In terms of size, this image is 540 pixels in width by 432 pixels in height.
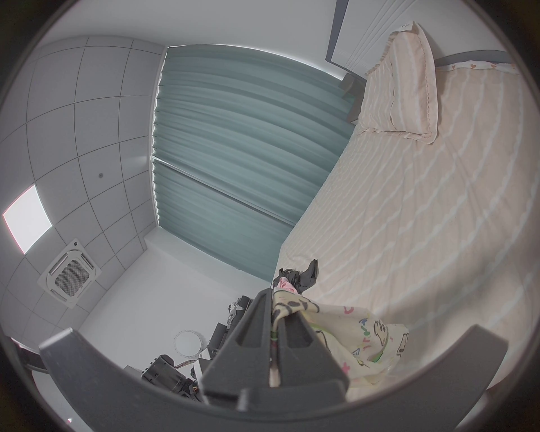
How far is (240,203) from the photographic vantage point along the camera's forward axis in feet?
6.59

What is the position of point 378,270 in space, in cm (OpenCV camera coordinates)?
(30.2, 14.9, 33.0)

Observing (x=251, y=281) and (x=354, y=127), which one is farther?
(x=251, y=281)

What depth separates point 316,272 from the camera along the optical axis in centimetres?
68.4

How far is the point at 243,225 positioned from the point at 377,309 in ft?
6.79

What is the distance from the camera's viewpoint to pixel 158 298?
211.4 centimetres

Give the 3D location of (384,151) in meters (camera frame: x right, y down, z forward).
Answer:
(0.505, -0.284, 0.501)

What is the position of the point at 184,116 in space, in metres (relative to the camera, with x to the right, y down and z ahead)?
(-1.103, -1.295, 1.479)

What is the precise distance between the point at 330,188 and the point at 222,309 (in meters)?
2.86

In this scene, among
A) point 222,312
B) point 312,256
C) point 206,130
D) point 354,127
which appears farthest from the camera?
point 222,312

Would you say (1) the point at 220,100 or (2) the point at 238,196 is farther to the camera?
(2) the point at 238,196

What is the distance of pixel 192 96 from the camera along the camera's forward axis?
1319 millimetres

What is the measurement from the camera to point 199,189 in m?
2.04

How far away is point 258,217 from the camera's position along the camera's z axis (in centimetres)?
207.1

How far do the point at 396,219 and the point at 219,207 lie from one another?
7.004 ft

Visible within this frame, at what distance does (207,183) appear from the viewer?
6.286 feet

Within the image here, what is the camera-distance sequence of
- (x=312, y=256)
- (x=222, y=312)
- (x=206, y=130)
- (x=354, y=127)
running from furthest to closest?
1. (x=222, y=312)
2. (x=206, y=130)
3. (x=354, y=127)
4. (x=312, y=256)

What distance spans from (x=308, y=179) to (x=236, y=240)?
61.09 inches

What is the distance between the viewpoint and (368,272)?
36.2 centimetres

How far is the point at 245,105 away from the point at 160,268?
3326 mm

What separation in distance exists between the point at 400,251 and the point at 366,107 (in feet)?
2.75

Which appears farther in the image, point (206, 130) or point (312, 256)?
point (206, 130)

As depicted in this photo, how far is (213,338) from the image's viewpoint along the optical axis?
5.780 feet
